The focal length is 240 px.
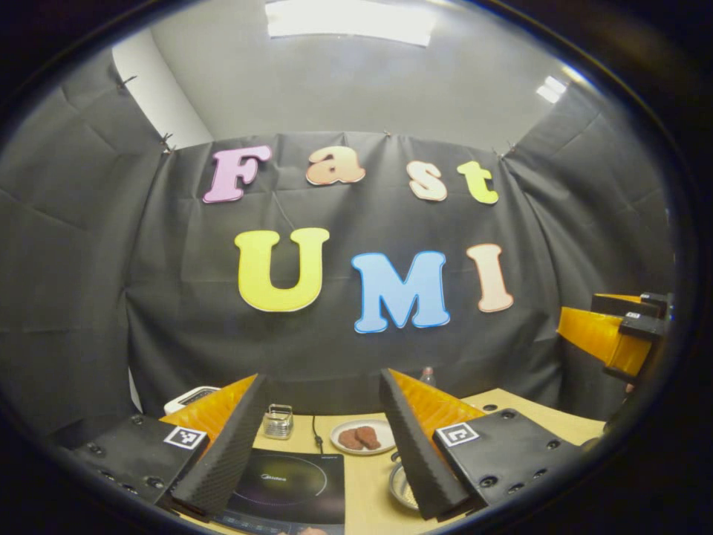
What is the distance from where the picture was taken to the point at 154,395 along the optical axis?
1.925 ft

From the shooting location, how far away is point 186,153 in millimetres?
909

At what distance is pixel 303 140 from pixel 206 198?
1.939ft

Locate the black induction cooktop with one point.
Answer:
[289, 490]

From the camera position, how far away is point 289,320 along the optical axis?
0.776 metres

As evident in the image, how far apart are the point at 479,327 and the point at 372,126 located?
2.579 m

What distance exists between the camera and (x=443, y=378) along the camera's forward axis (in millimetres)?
776

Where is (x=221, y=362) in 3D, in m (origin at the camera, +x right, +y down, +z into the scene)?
(-0.476, 0.396, 0.694)

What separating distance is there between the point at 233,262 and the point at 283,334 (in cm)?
34.9

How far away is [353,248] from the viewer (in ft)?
2.860

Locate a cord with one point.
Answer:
[320, 441]

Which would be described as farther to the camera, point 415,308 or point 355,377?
point 415,308

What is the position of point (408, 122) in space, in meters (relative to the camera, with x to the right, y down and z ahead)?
(0.669, -1.855, 2.184)

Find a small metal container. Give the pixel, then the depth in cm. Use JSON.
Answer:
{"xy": [278, 421], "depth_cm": 54.9}

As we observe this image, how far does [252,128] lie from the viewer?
2.164 m

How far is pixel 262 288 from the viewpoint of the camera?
77.8 cm

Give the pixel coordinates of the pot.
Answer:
[401,486]

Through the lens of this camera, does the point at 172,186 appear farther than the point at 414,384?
Yes

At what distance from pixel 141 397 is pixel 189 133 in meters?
2.559

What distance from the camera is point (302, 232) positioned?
2.801ft
